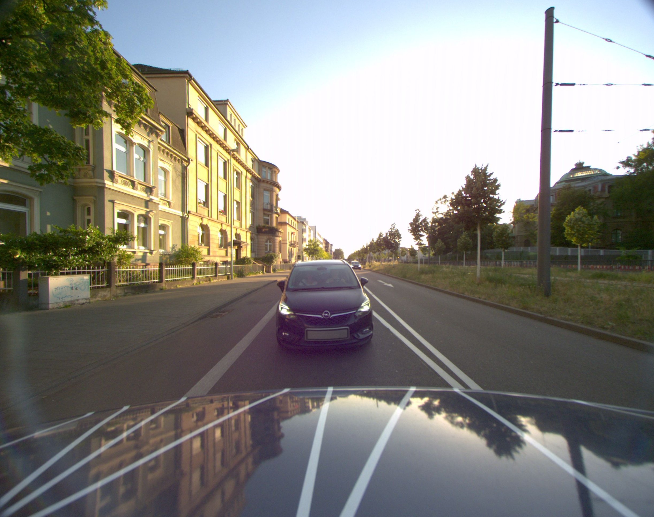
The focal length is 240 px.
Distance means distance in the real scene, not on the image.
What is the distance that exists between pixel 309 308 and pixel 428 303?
639 cm

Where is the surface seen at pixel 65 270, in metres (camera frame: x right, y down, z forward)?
(-7.99, 0.37, 7.60)

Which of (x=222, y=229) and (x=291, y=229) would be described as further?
(x=291, y=229)

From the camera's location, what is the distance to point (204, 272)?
1634cm

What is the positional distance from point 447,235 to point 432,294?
66607 mm

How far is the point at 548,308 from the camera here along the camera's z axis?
667cm

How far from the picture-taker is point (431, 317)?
6894 mm

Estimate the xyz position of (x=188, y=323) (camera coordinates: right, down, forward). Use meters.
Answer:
(-3.90, 1.83, 6.89)

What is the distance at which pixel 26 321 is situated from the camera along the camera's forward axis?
21.3 feet

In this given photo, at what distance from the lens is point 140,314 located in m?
7.57

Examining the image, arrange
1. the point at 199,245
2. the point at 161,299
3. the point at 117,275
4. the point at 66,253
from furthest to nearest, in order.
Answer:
the point at 199,245 → the point at 117,275 → the point at 161,299 → the point at 66,253

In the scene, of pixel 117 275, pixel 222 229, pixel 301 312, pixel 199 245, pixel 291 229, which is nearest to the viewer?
pixel 301 312

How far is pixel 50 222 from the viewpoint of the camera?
35.2 feet

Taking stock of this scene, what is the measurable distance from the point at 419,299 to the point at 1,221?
1723 centimetres

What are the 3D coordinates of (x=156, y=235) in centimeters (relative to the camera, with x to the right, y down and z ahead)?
(-1026, -134, 1491)

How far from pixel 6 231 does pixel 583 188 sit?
80.5 m

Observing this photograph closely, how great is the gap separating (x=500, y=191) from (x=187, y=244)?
2110cm

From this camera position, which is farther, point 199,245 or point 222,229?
point 222,229

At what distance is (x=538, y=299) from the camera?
7.93 metres

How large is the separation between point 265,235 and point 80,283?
93.9 feet

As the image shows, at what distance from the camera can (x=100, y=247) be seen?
8.44 meters

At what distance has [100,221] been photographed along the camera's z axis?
38.3 ft
